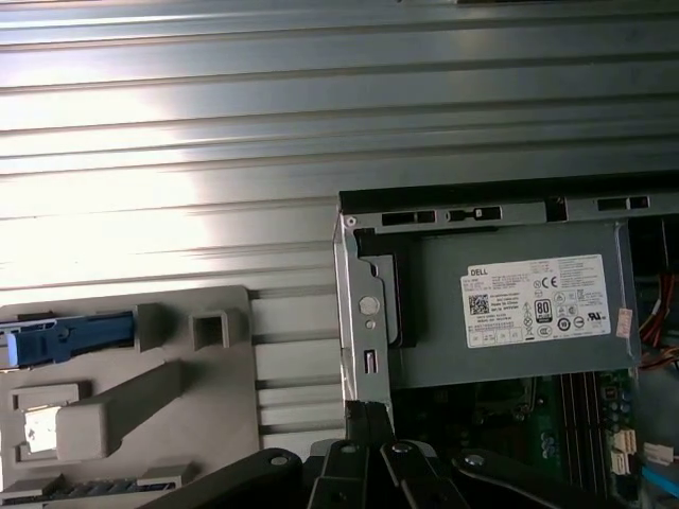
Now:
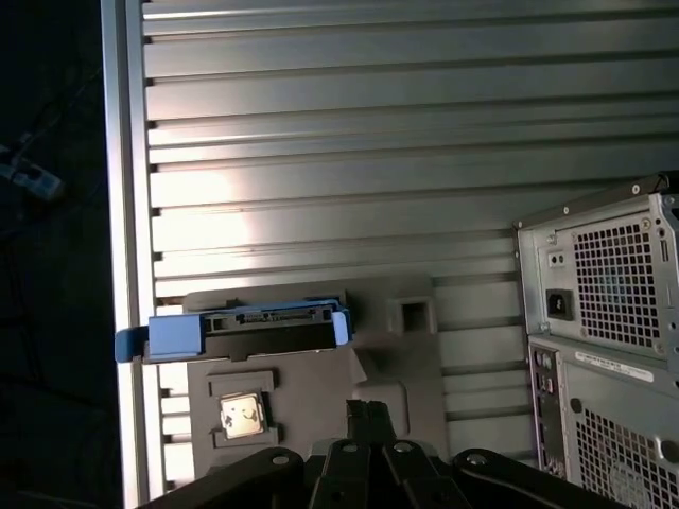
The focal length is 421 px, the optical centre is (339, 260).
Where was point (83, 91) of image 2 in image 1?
hidden
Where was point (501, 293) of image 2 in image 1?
[322, 305]
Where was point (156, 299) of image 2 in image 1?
out of view
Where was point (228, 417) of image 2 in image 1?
[31, 430]
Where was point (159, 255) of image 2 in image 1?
out of view
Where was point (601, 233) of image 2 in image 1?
hidden
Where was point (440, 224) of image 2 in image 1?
[260, 236]
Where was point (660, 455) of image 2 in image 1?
hidden
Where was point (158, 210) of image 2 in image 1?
out of view
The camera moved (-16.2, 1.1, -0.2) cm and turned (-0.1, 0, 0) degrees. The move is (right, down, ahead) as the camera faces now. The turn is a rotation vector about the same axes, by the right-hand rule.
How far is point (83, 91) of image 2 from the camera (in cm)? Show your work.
In image 1: hidden, so can't triangulate
Estimated depth ≈ 117.6 cm
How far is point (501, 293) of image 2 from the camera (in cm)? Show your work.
In image 1: (322, 305)
Lens distortion: small
With the camera's turn undone = (322, 305) rotated by (0.1, 0, 0) degrees = (322, 304)
Shift in x = 322 − 501 = -179 px
Pixels from centre = 322 − 339 = -17 px
Depth = (focal length × move right − pixels from centre × move ahead) / shift = (421 × (-16.2) − (-17) × (-0.2)) / (-179) = (-6820.2 − 3.4) / (-179) = -6823.6 / (-179) = 38.1 cm
